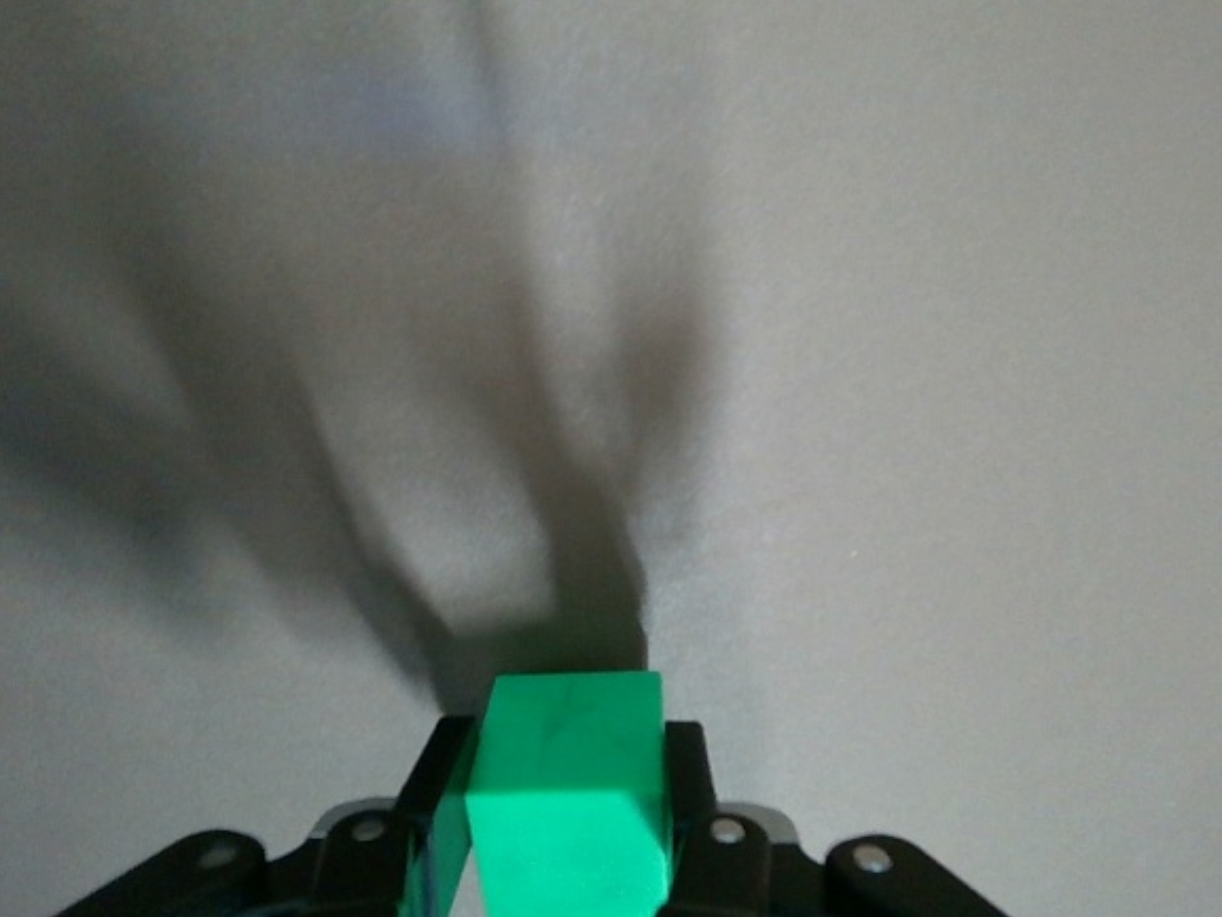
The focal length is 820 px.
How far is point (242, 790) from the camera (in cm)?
17.9
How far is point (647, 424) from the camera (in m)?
0.151
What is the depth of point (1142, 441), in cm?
17.0
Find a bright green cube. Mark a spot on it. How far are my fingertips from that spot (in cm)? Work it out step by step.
Where the fingertips would meet: at (569, 802), depth: about 16.4 cm
Bright green cube: at (564, 801), depth: about 13.3 cm
Ahead = object depth - fingertip depth = 13.3 - 16.4 = -3.1 cm
Right of the fingertips: about 0.1 cm
Down from the fingertips: about -1.2 cm
Distance = sqrt(ahead^2 + right^2 + down^2) = sqrt((-3.1)^2 + 0.1^2 + (-1.2)^2) = 3.3 cm
